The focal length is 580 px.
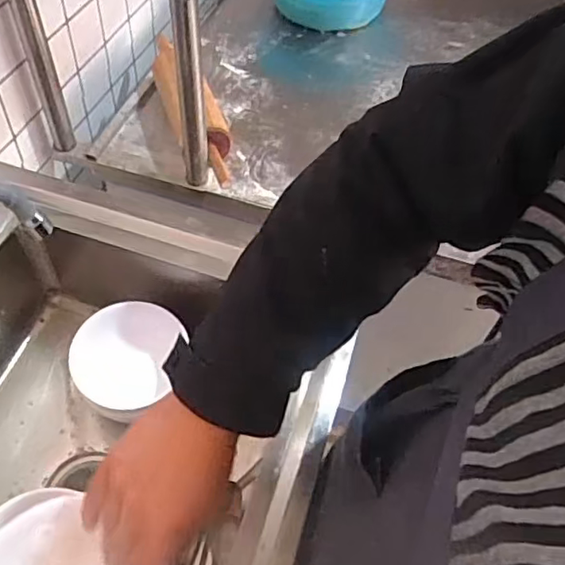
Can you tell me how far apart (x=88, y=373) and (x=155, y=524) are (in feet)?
1.14

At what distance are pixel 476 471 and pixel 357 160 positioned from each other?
19.3 cm

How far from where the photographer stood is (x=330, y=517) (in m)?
0.53

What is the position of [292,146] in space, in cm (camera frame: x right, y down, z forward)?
(1.8, -25.0, 105.2)

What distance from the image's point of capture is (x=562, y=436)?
0.25 meters

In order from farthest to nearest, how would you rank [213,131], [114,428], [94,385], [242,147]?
[242,147]
[213,131]
[114,428]
[94,385]

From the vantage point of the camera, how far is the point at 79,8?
3.273 feet

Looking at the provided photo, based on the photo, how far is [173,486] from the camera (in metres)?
0.43

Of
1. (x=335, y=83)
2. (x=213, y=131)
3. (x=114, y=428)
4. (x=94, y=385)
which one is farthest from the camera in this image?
(x=335, y=83)

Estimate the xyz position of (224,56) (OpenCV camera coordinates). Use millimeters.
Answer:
(-126, -491, 1214)

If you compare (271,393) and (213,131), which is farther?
(213,131)

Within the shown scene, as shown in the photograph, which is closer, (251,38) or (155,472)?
(155,472)

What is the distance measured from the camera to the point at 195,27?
0.74 metres

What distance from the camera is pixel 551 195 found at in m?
0.25

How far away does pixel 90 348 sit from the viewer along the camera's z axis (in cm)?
74.4

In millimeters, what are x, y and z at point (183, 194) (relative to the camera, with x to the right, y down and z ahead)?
(-171, -152, 982)

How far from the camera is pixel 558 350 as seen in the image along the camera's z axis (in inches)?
10.45

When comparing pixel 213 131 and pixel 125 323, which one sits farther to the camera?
pixel 213 131

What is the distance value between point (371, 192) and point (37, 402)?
650mm

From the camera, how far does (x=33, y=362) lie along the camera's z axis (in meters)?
0.86

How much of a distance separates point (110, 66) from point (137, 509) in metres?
1.01

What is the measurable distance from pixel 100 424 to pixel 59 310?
0.20m

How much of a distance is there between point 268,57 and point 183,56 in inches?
19.30
